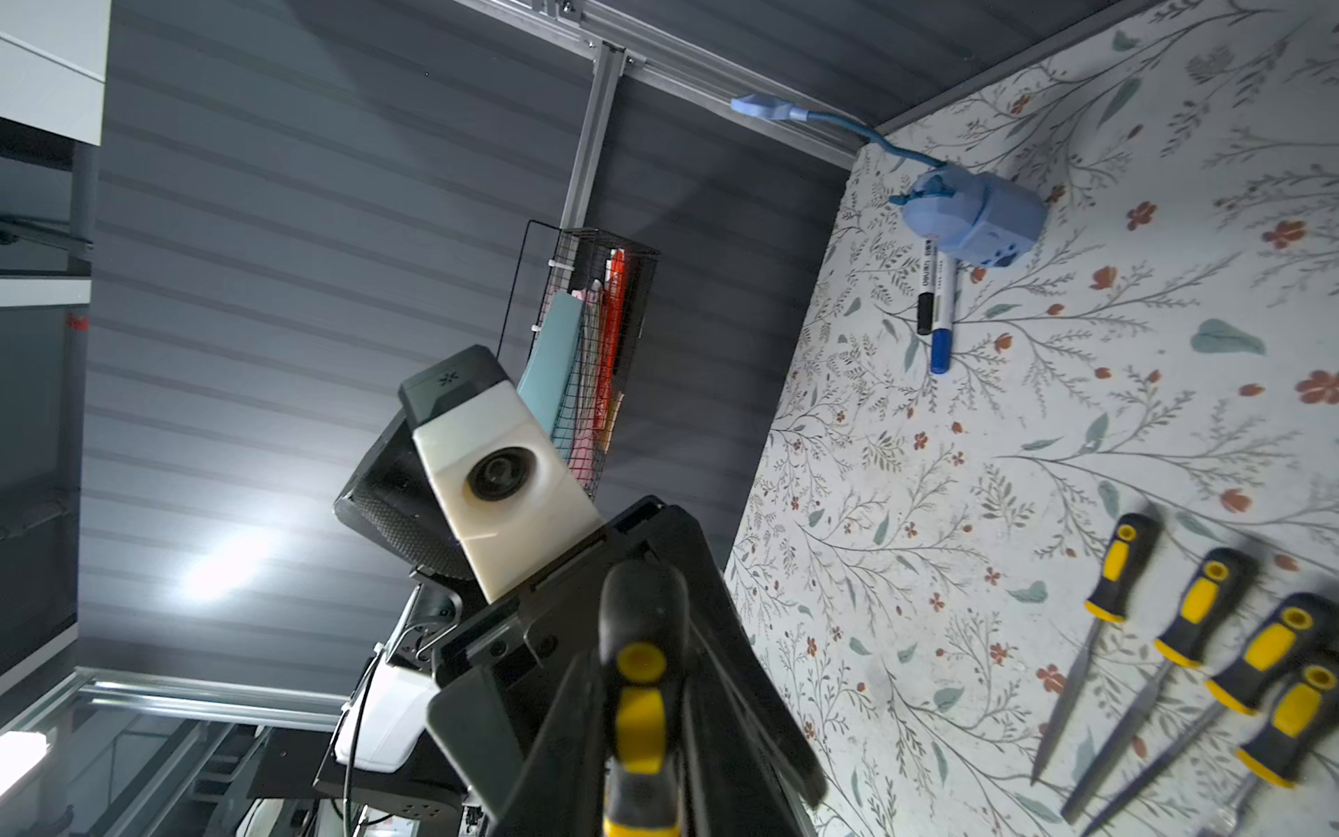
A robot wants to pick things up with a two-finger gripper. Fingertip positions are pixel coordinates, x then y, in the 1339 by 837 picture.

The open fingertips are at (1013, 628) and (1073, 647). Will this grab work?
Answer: No

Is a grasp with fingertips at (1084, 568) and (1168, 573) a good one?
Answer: Yes

